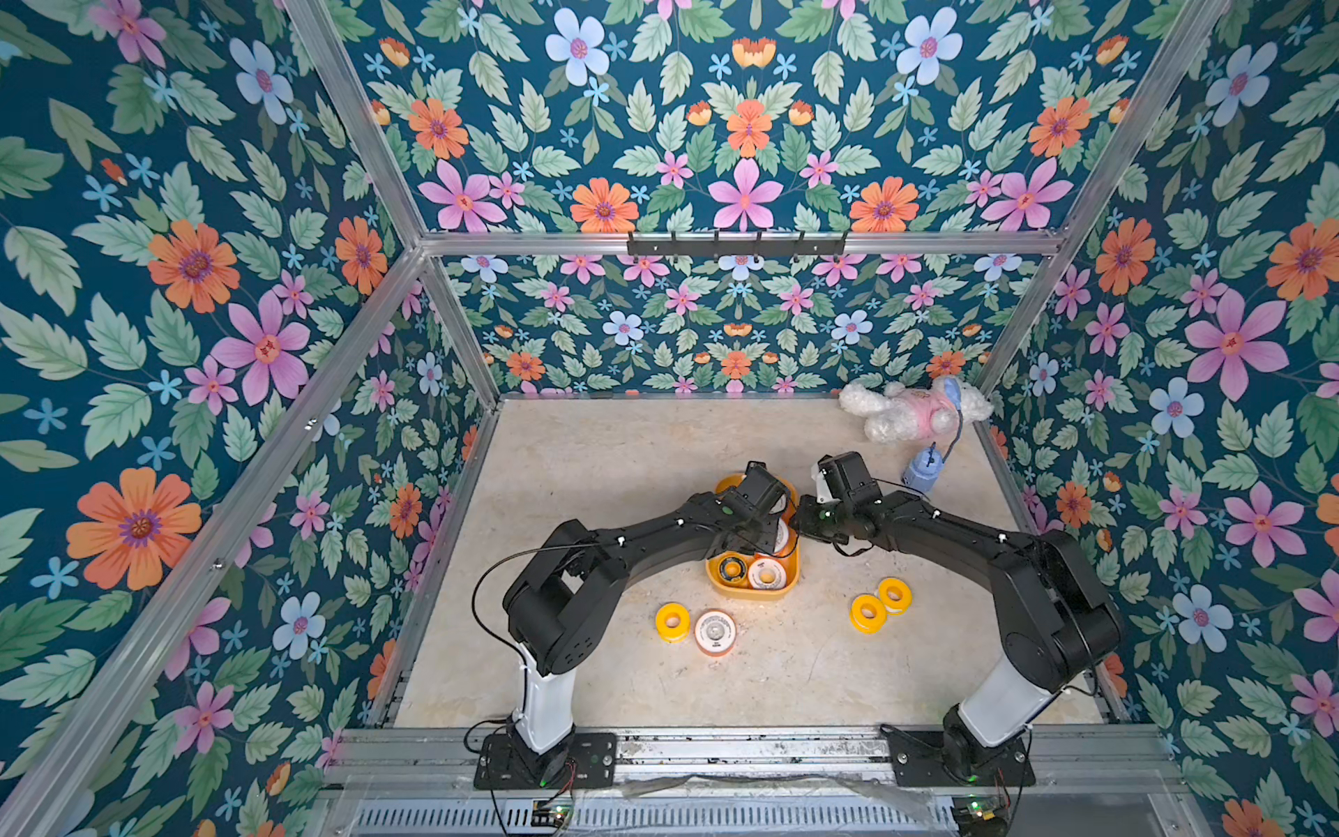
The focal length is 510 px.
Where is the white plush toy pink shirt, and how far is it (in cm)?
(893, 413), 105.5 cm
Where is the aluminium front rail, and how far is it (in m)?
(634, 745), 0.771 m
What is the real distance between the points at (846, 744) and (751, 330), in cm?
79.4
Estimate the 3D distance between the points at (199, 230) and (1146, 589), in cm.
136.6
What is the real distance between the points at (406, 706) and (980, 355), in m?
1.319
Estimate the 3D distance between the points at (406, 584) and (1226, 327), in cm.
134.3
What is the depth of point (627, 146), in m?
0.824
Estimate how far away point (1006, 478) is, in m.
1.135
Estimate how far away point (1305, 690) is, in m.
0.590
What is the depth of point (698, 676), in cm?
83.5
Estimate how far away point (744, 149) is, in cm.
83.4
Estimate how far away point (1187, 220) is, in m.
0.726
